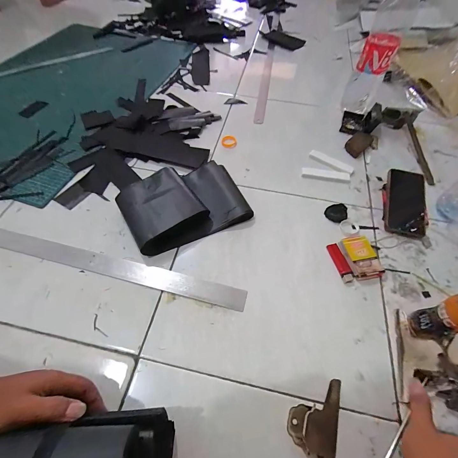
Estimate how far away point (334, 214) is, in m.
0.552
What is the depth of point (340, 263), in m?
0.481
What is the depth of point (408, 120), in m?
0.641
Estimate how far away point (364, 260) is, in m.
0.475
